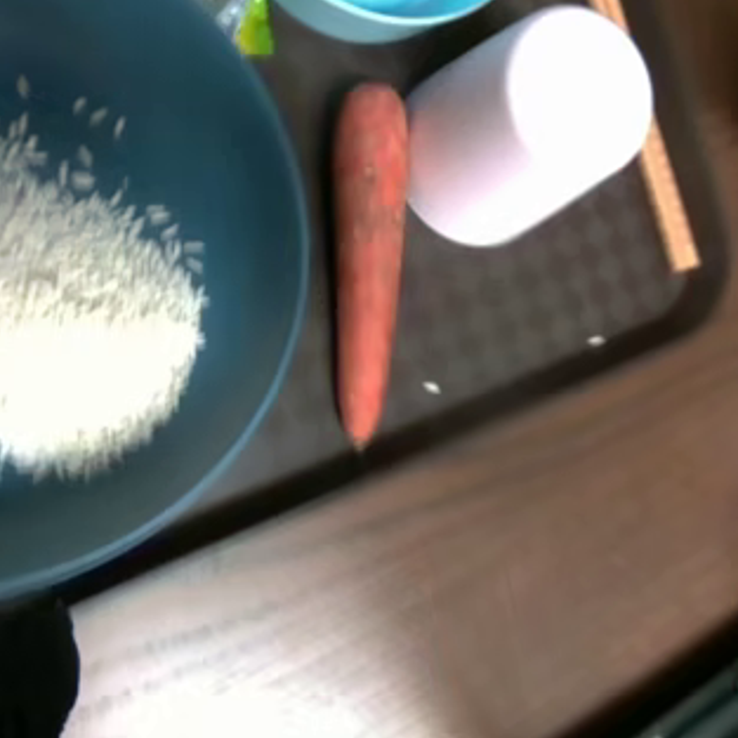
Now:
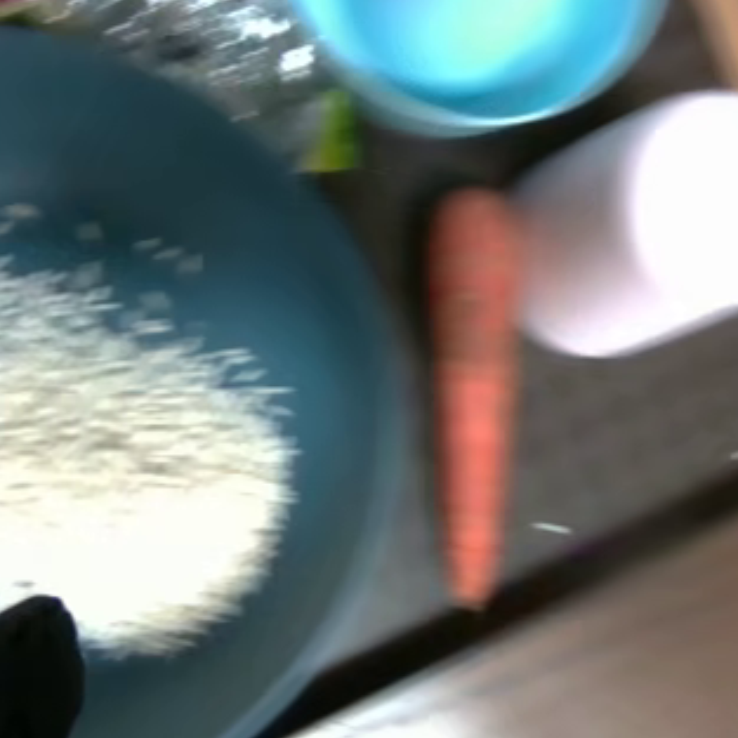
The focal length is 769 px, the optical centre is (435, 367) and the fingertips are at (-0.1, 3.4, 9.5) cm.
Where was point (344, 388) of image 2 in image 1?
[258, 236]
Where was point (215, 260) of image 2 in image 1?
[140, 123]
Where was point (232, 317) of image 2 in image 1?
[155, 176]
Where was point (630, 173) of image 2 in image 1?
[507, 63]
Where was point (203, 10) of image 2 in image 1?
out of view
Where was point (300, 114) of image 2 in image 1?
[225, 3]
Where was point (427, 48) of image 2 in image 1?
out of view
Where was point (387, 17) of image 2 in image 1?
out of view
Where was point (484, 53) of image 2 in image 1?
out of view
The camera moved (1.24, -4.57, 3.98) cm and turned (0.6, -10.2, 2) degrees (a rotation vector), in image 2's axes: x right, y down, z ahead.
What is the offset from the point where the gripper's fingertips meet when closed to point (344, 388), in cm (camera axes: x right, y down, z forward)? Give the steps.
Same point in image 1: (258, 236)
Lens distortion: small
Without the rotation = (258, 236) rotated by (-0.6, 10.2, -2) degrees = (394, 251)
Parallax in y = 251 - 388 = -137 px
Pixels from centre = 251 - 367 = -116 px
Depth = (focal length · move down - pixels from centre · move ahead) / parallax = (769 · (-4.57) - (-116) · 3.98) / (-137) = (-3514.33 - (-461.68)) / (-137) = -3052.65 / (-137) = 22.3 cm
Right of the camera = (x - centre x) · depth / focal length = (344 - 435) · 22.3 / 769 = -2.6 cm
Down from the camera = (y - centre y) · depth / focal length = (388 - 367) · 22.3 / 769 = 0.6 cm
Offset = (right, down, depth) - fingertips = (-2.6, 0.6, 22.3) - (-0.1, 3.4, 9.5) = (-2.5, -2.8, 12.8) cm
If I closed now, would that point be between the fingertips? no
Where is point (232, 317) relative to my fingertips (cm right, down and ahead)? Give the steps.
Same point in image 1: (155, 176)
Lens distortion: small
Without the rotation = (155, 176) rotated by (-0.6, 10.2, -2) degrees = (297, 200)
Parallax in y = 200 - 317 = -117 px
Pixels from centre = 200 - 367 = -167 px
Depth = (focal length · move down - pixels from centre · move ahead) / parallax = (769 · (-4.57) - (-167) · 3.98) / (-117) = (-3514.33 - (-664.66)) / (-117) = -2849.67 / (-117) = 24.4 cm
Right of the camera = (x - centre x) · depth / focal length = (232 - 435) · 24.4 / 769 = -6.4 cm
Down from the camera = (y - centre y) · depth / focal length = (317 - 367) · 24.4 / 769 = -1.6 cm
Offset = (right, down, depth) - fingertips = (-6.4, -1.6, 24.4) - (-0.1, 3.4, 9.5) = (-6.3, -5.0, 14.9) cm
If I closed now, would that point be between the fingertips? no
